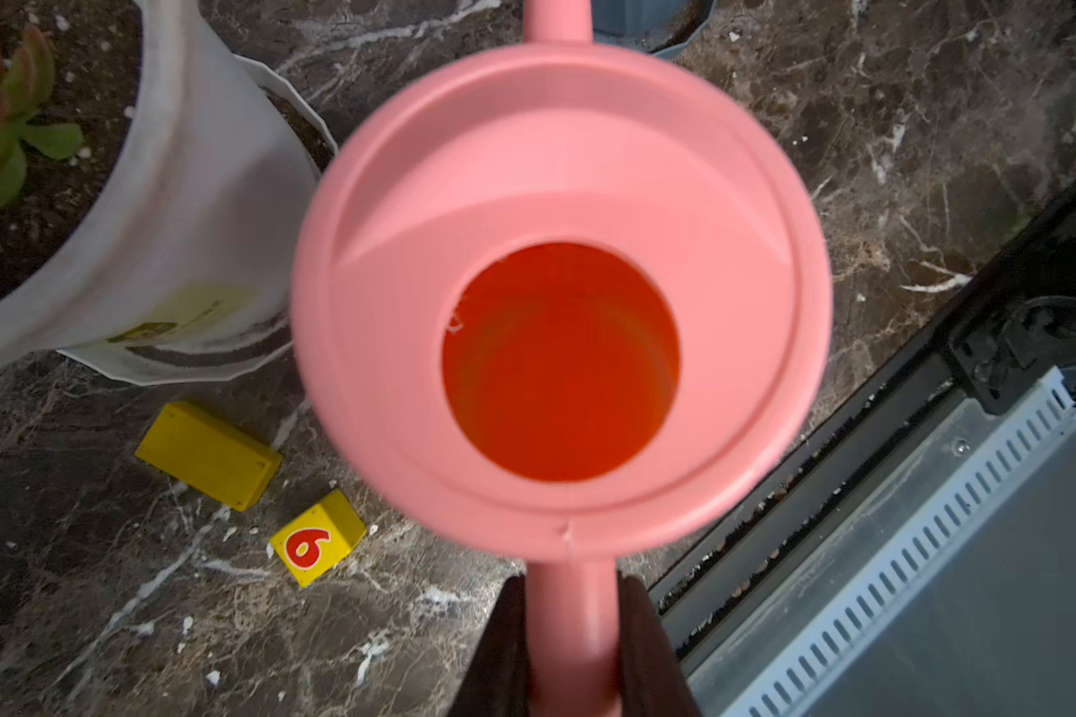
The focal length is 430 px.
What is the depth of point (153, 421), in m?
0.23
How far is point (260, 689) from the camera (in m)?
0.24
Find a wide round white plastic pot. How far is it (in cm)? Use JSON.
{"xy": [158, 296], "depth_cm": 15.0}
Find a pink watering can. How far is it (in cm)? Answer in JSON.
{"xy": [612, 208], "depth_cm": 7.0}
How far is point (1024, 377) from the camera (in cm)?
30.1
